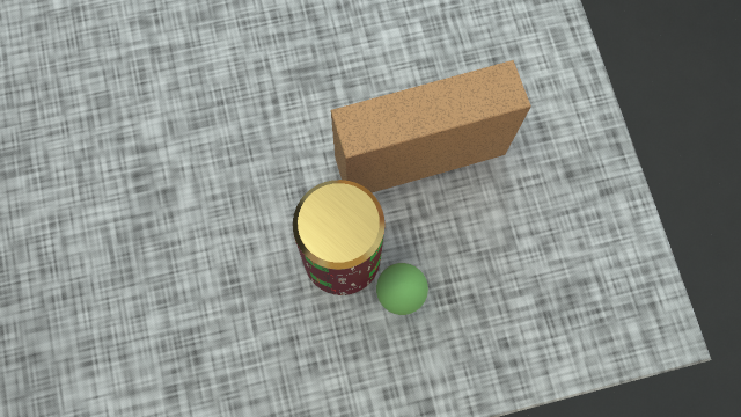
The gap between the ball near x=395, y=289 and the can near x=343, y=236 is 0.4 centimeters.
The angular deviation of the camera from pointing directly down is 16°.
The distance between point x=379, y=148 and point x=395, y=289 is 11.7 centimeters.
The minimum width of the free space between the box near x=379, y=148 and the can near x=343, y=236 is 1.9 centimeters.
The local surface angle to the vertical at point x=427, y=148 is 0°.
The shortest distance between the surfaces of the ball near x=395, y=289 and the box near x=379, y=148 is 7.1 centimeters.
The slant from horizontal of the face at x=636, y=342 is 0°.
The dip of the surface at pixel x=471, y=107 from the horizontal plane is 0°.
